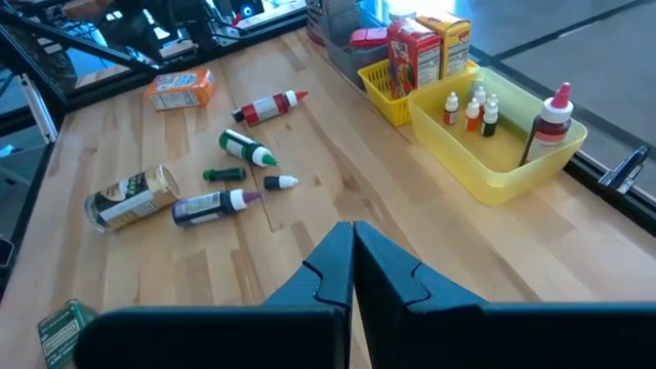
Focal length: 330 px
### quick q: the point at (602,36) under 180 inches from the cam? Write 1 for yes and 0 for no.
1

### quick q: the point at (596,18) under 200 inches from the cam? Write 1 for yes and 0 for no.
1

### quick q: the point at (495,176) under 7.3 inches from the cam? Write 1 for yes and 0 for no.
0

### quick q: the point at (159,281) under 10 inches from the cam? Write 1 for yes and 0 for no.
0

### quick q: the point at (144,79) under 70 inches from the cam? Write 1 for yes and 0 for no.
1

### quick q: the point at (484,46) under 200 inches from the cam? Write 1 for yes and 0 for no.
1

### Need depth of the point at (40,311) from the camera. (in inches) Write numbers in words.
sixteen inches

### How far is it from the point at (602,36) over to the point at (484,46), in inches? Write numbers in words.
twenty-five inches

